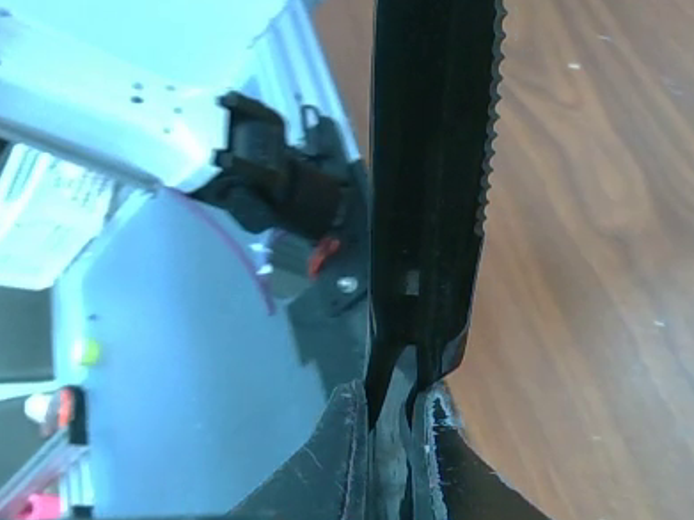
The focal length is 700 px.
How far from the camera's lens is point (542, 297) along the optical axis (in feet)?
1.52

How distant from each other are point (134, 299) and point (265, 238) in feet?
0.88

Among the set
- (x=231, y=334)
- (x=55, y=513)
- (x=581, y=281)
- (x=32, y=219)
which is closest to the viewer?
(x=581, y=281)

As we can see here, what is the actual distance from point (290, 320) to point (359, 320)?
0.09 metres

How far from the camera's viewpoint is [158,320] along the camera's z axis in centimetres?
83.4

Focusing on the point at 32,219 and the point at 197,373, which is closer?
the point at 197,373

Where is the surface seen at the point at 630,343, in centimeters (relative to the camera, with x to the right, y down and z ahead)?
(17.2, 5.0, 40.9)

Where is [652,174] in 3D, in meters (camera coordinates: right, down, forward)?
(0.192, -0.054, 0.431)

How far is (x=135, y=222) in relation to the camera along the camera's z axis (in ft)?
3.13

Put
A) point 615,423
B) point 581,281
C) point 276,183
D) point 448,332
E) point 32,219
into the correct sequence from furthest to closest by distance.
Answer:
1. point 32,219
2. point 276,183
3. point 581,281
4. point 615,423
5. point 448,332

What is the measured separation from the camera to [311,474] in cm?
9.2

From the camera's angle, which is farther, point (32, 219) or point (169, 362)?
point (32, 219)

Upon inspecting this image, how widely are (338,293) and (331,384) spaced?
0.08 meters

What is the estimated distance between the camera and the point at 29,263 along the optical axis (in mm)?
1017

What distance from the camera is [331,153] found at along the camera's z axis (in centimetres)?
66.3

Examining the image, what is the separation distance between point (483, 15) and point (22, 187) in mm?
985

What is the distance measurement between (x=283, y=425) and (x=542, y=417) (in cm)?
25.8

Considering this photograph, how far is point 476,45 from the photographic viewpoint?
9.1cm

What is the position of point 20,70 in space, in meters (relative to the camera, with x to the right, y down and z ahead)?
(-0.194, -0.112, 0.438)

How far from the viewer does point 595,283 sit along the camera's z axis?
0.44m

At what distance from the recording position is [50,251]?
1003 mm

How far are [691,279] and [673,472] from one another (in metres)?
0.11

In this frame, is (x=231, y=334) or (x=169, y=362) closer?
(x=231, y=334)
